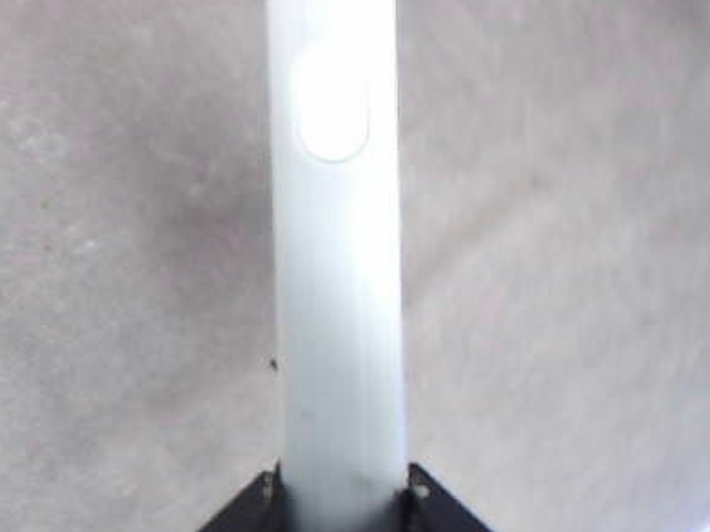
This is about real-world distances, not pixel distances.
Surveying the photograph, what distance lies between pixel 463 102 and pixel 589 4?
0.075 meters

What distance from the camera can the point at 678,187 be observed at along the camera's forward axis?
1.183 feet

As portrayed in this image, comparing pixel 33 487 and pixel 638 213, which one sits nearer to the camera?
pixel 33 487

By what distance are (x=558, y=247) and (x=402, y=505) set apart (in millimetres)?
254

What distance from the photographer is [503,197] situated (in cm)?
36.0

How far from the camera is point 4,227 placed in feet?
1.180

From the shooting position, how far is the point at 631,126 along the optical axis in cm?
36.9

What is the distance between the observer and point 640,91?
0.373 meters

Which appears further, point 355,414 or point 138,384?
point 138,384

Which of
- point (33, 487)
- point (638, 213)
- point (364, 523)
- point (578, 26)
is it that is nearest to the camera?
point (364, 523)

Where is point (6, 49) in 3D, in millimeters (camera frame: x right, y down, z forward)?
(-159, -98, 384)

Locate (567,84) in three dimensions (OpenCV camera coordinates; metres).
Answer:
(0.094, -0.080, 0.375)

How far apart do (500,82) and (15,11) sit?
225mm

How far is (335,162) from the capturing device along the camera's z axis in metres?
0.113

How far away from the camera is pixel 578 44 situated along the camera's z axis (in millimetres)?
380

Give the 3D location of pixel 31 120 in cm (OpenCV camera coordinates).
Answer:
(-14.4, -6.5, 37.4)

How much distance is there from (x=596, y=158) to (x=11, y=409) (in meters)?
0.270

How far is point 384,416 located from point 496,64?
0.293 meters

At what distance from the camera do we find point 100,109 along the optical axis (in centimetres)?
37.5

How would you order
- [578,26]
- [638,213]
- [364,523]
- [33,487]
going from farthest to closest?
[578,26]
[638,213]
[33,487]
[364,523]

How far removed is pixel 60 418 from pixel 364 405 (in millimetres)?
259

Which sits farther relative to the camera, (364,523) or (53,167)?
(53,167)

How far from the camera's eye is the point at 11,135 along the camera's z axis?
37.2 centimetres
